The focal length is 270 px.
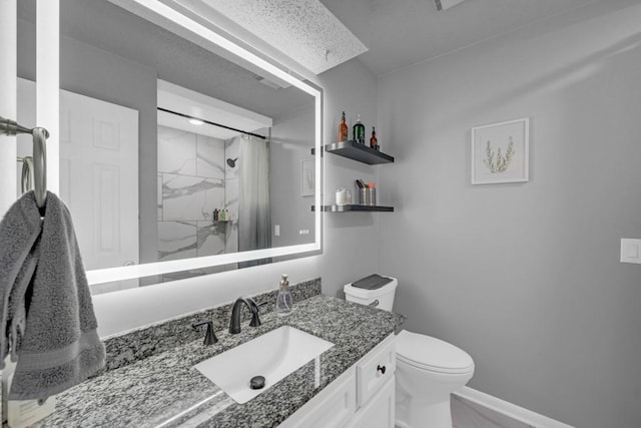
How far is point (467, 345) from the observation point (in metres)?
1.88

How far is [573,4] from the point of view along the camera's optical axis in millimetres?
1521

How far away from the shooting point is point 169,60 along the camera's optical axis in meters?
1.00

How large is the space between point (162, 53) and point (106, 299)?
0.88m

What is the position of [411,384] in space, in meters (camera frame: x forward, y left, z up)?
(1.55, -0.53, -1.00)

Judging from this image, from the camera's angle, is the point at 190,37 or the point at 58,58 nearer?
the point at 58,58

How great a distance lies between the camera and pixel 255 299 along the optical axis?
48.6 inches

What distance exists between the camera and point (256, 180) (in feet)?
4.34

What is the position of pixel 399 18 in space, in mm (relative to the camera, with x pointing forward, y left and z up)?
(1623, -481, 1195)

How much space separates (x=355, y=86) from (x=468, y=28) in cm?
79

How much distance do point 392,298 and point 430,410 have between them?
665mm

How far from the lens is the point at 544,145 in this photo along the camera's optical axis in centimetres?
163

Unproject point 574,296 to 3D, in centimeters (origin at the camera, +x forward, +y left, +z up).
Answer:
(154, -148, -48)

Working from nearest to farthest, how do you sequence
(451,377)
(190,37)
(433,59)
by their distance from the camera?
(190,37), (451,377), (433,59)

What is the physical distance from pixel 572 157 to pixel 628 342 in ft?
3.39

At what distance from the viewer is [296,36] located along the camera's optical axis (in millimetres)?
1290

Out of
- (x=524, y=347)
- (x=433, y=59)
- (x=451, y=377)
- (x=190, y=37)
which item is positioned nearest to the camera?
(x=190, y=37)

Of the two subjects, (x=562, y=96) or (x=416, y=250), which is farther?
(x=416, y=250)

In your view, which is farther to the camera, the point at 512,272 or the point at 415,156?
the point at 415,156

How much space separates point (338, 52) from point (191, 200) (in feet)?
3.59

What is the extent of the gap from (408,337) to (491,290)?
65 cm

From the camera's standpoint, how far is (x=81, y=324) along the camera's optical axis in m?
0.55

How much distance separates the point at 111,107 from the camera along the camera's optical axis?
2.81 feet
